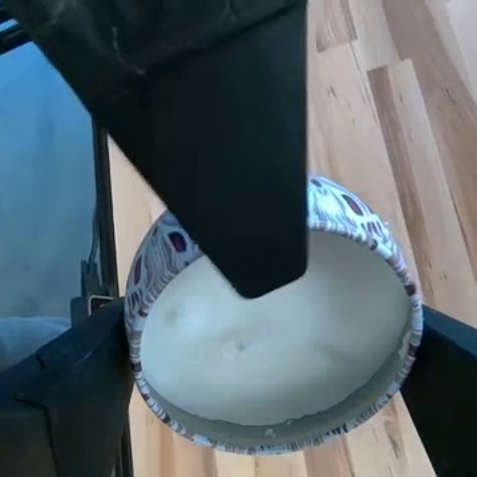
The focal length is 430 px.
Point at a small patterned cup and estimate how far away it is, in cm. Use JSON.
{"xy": [275, 347], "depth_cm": 9.8}
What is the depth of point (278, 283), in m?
0.068
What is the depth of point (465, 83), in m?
0.416
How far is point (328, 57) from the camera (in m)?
0.471
